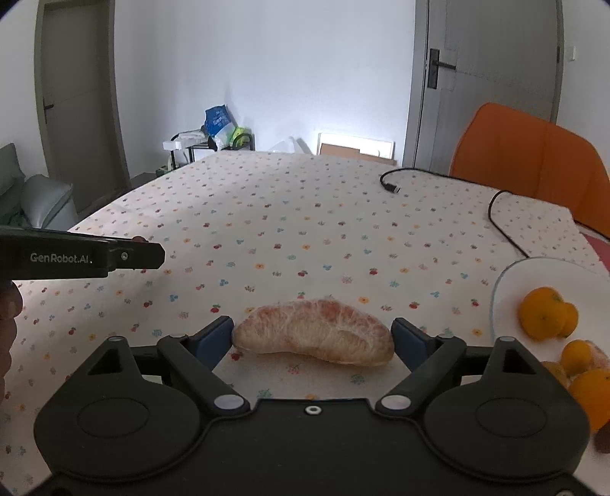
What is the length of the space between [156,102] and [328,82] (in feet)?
4.939

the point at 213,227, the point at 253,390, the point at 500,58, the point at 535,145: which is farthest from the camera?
the point at 500,58

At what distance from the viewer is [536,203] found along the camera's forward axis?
1.196 ft

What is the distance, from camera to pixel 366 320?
134 millimetres

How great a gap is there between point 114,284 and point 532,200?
1.902ft

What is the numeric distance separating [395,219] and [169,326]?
0.793 feet

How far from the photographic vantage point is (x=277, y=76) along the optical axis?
1531mm

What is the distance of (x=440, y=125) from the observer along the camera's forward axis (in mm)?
1342

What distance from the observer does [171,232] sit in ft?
0.896

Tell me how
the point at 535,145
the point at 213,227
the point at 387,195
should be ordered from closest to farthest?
the point at 213,227
the point at 387,195
the point at 535,145

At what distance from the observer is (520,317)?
6.23 inches

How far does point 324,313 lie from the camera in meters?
0.135

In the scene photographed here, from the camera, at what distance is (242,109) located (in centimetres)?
172.6

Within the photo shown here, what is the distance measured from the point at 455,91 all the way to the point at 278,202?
143.1 centimetres

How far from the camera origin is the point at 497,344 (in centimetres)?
7.6

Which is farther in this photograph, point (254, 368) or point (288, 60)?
point (288, 60)

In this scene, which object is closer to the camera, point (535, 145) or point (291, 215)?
point (291, 215)

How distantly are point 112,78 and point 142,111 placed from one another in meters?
0.471

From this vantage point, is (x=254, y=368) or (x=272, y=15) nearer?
(x=254, y=368)

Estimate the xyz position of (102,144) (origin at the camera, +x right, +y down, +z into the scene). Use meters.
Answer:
(-1.858, -0.946, 1.874)

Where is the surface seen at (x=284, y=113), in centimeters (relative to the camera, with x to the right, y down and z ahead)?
(-18.0, -87.2, 164.9)

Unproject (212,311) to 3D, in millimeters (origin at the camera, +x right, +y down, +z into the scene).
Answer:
(-70, 42, 189)

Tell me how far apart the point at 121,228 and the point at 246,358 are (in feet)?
0.795
